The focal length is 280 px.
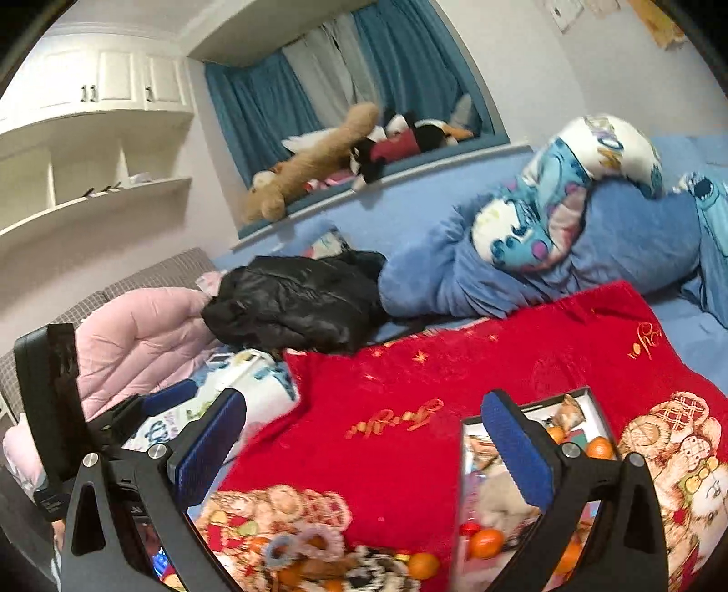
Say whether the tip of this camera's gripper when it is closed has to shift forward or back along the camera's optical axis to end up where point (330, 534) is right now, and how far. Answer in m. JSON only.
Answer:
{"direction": "forward", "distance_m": 0.147}

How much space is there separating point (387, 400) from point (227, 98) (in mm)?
2103

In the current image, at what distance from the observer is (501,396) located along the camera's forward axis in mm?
94

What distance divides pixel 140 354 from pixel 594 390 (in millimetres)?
1379

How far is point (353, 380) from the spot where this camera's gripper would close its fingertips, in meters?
0.544

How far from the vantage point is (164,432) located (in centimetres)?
51.9

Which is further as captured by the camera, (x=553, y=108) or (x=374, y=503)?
(x=553, y=108)

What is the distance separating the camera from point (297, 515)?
13.83 inches

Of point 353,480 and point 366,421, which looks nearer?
point 353,480

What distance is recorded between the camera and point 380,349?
0.710 meters

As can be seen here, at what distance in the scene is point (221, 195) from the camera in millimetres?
1375

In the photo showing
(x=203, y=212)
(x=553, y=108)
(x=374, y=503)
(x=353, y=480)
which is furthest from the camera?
(x=203, y=212)

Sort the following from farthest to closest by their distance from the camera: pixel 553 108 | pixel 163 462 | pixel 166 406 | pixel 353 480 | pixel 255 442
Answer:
pixel 553 108
pixel 255 442
pixel 353 480
pixel 166 406
pixel 163 462

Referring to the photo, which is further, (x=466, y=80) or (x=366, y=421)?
(x=466, y=80)

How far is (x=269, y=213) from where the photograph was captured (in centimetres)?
122.6

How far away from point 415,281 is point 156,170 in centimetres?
182.3

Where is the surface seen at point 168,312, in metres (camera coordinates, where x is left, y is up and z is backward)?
(0.813, -0.013, -0.969)

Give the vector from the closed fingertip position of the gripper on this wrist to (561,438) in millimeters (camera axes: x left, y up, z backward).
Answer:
(-257, -132, -139)

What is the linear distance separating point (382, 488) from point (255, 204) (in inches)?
55.75

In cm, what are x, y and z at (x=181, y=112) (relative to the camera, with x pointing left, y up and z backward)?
(107.9, 116.7, -108.7)

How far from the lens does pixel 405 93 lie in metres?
1.369

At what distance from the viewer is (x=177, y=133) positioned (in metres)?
1.254

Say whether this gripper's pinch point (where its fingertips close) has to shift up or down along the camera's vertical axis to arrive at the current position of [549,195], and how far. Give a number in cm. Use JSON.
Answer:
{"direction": "up", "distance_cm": 29.0}

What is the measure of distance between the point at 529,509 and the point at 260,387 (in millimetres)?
576

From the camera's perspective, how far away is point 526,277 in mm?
601

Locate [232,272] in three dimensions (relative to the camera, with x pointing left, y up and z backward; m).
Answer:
(0.567, 0.160, -1.117)

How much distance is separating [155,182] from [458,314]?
1.621m
